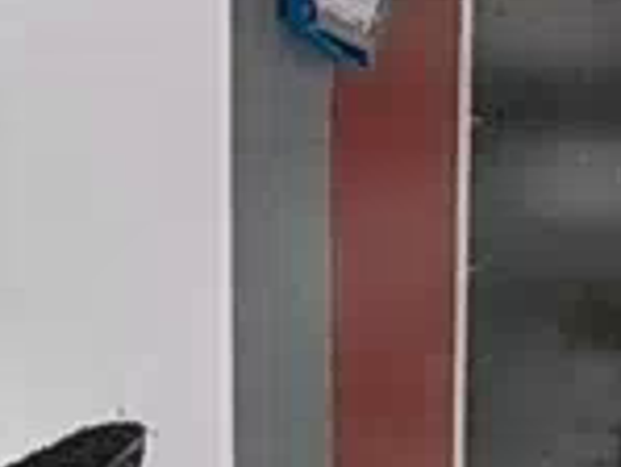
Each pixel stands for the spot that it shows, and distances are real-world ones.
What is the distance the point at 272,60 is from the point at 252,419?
2.536 feet

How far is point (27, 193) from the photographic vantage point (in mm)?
328

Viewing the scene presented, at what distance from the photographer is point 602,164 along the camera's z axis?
4.975m

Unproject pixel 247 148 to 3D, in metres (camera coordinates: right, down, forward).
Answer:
(-0.118, -0.177, 1.910)

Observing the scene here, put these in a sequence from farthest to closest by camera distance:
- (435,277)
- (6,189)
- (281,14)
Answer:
1. (435,277)
2. (281,14)
3. (6,189)

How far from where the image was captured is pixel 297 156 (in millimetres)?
2094

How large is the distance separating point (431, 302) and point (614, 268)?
9.869ft

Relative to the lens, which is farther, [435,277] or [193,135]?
[435,277]

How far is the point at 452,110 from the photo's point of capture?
9.593ft

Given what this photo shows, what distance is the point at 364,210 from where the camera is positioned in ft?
7.964

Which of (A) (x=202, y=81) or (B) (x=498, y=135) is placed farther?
(B) (x=498, y=135)

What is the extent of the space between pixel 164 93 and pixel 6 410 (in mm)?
132

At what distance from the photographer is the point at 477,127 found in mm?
3167

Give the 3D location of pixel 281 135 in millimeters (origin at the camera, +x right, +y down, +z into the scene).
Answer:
(-55, -216, 2024)

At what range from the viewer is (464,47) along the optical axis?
2993 millimetres

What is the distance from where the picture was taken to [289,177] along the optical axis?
2.079 m

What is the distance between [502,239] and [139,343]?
319.9 centimetres

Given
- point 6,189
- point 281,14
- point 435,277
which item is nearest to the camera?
point 6,189

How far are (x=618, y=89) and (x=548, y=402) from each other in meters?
2.076

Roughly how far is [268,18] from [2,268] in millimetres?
1672

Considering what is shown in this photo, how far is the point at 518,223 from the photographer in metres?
3.679

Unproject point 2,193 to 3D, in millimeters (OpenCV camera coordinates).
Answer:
(-97, -14, 319)
